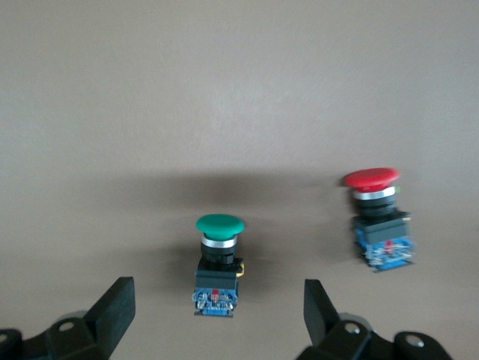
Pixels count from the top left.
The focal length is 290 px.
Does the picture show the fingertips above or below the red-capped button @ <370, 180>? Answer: Below.
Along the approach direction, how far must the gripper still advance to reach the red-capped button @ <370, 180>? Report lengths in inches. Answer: 2.6 in.
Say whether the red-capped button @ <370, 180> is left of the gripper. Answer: No.
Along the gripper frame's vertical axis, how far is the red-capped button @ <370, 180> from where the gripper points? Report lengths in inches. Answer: Up 2.1 in.
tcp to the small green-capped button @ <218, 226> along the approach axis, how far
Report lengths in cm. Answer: 7.0 cm.
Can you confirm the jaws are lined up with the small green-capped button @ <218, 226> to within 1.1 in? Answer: Yes.
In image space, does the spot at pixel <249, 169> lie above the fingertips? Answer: Yes.
